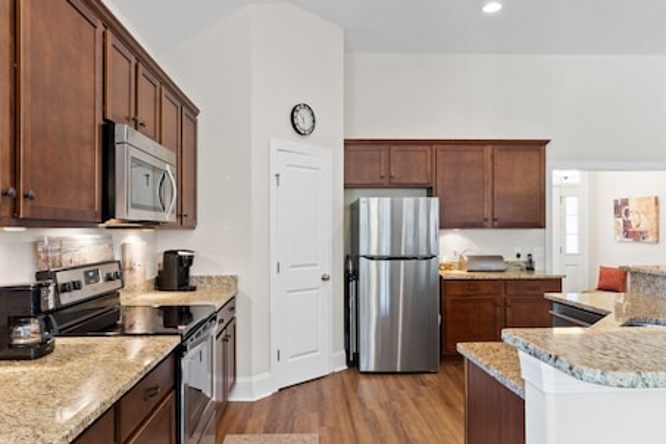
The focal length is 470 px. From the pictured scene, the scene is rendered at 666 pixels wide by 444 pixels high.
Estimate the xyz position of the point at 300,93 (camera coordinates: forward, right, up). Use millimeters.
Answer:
(4193, -295, 1146)

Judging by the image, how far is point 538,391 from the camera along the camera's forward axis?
107 centimetres

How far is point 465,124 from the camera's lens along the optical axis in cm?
544

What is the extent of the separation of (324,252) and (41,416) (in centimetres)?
326

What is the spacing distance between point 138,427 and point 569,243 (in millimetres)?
7477

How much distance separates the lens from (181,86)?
3.88 m

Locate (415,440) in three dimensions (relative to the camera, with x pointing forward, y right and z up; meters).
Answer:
(3.03, 0.53, -1.42)

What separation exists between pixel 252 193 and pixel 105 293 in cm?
154

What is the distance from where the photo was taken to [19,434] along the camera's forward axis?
102 cm

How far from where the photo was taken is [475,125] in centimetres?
545

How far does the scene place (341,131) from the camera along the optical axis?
4461 millimetres

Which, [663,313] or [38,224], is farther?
[663,313]

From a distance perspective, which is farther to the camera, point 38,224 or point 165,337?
point 165,337

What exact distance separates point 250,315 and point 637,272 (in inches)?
109

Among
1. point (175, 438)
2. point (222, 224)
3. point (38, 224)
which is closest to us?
point (38, 224)

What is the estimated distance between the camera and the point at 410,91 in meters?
5.40

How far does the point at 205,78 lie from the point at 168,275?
1669mm

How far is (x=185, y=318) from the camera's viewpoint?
92.1 inches

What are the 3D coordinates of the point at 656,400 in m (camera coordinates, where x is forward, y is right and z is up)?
(1.06, 0.72, -0.40)

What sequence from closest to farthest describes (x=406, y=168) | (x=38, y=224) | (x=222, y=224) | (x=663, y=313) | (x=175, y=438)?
(x=38, y=224)
(x=175, y=438)
(x=663, y=313)
(x=222, y=224)
(x=406, y=168)

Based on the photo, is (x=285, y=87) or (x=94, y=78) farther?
(x=285, y=87)

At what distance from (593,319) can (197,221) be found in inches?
114

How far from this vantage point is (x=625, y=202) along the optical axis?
23.4 ft
